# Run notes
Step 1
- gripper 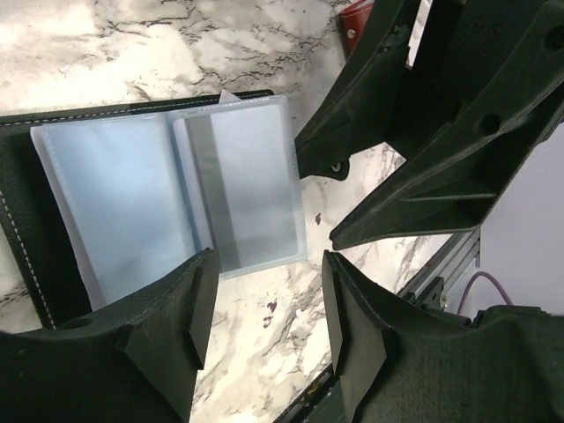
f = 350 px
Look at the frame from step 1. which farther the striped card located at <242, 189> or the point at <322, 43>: The point at <322, 43>
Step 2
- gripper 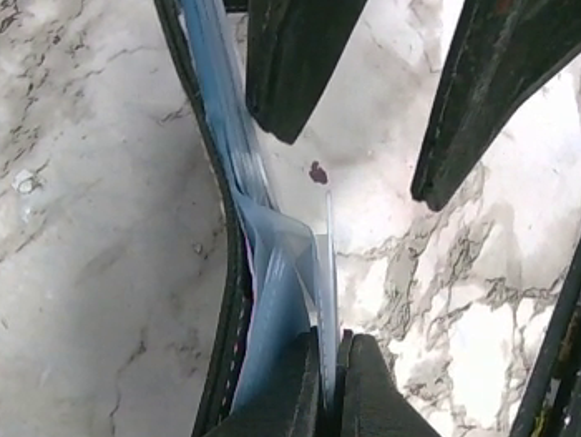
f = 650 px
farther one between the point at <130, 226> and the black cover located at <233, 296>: The point at <130, 226>
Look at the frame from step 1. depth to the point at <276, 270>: 0.250 m
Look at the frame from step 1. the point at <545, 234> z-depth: 0.597 m
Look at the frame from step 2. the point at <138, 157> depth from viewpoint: 0.229 m
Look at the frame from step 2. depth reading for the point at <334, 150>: 0.270 m
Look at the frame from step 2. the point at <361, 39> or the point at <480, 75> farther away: The point at <361, 39>
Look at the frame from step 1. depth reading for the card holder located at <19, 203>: 0.131 m
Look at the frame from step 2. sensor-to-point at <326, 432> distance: 0.107 m
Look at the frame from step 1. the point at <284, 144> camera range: 0.183 m
